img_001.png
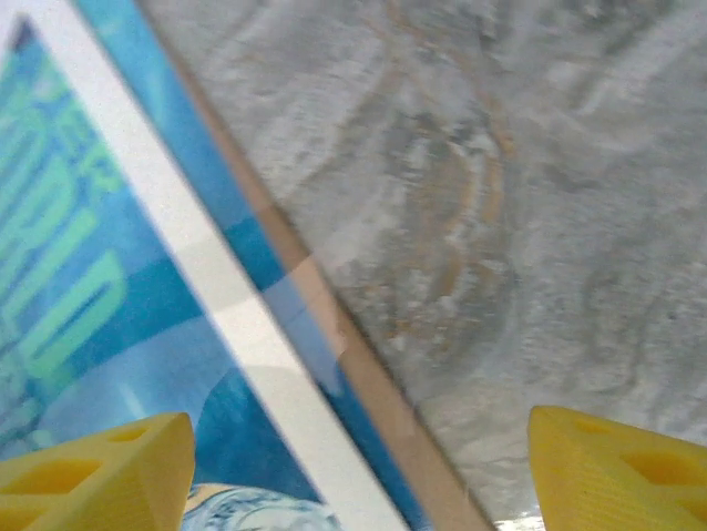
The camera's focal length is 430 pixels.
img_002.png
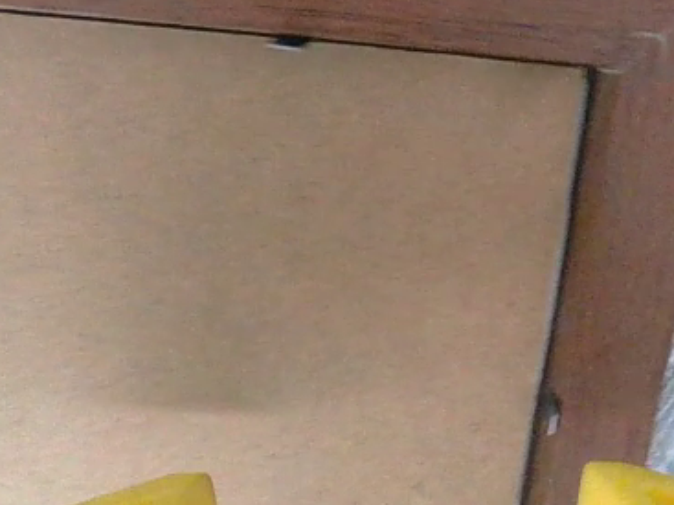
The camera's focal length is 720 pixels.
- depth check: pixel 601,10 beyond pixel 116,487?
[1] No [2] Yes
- 1
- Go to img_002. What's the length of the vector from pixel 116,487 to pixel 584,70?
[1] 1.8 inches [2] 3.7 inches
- 2
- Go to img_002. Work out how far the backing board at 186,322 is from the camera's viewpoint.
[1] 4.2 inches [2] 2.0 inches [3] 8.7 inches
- 1
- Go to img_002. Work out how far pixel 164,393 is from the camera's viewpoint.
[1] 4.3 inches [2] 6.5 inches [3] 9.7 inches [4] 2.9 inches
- 1
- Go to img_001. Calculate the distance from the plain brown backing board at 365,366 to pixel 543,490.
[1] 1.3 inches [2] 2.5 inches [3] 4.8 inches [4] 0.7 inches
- 2
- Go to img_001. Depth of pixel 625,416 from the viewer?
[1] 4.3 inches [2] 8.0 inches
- 1
